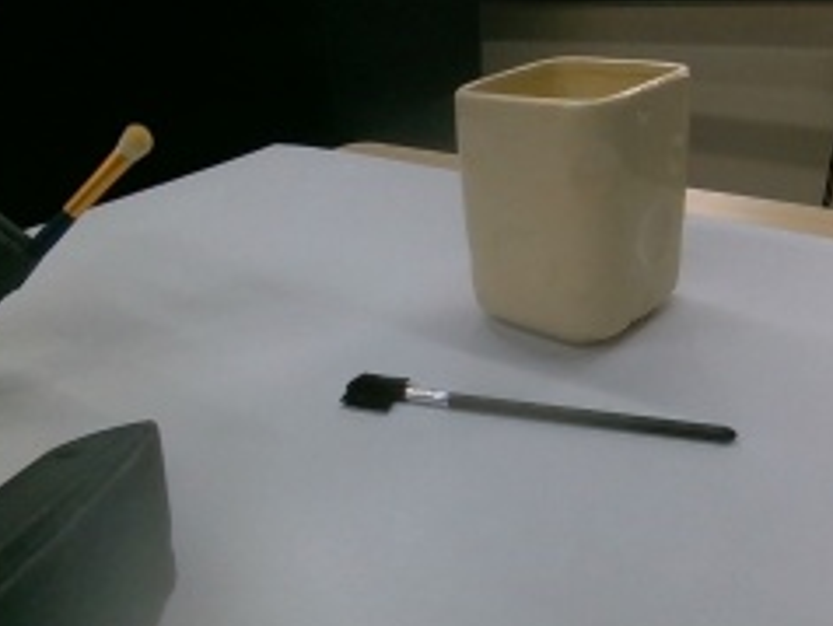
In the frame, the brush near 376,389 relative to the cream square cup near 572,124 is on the left.
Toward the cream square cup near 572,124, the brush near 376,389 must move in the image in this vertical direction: up.
